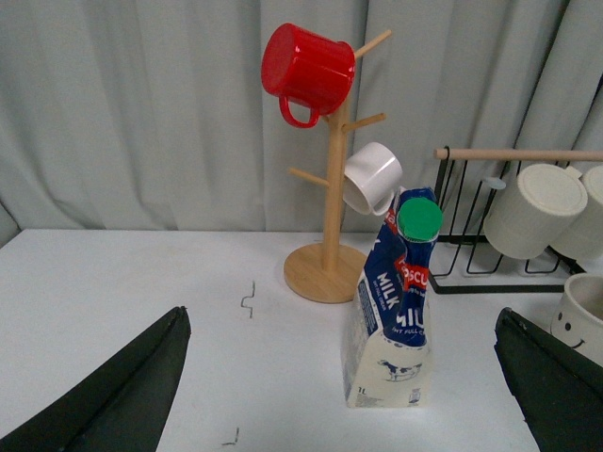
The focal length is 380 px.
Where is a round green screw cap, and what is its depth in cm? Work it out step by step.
Pixel: (419, 216)
Opposite edges: (398, 219), (442, 219)
Apparent span = 442 − 398 = 44 px
Physical span ≈ 3.0 cm
Distance = focal length × physical span ÷ apparent span = 380 × 3.0 ÷ 44 = 25.9 cm
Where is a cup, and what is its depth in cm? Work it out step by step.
Pixel: (308, 70)
Opposite edges: (288, 123), (319, 36)
Apparent span = √((319 − 288)² + (123 − 36)²) = 92 px
Physical span ≈ 8.4 cm
Distance = focal length × physical span ÷ apparent span = 380 × 8.4 ÷ 92 = 34.7 cm
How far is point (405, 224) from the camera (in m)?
0.265
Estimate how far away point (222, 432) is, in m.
0.336
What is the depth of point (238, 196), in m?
0.577
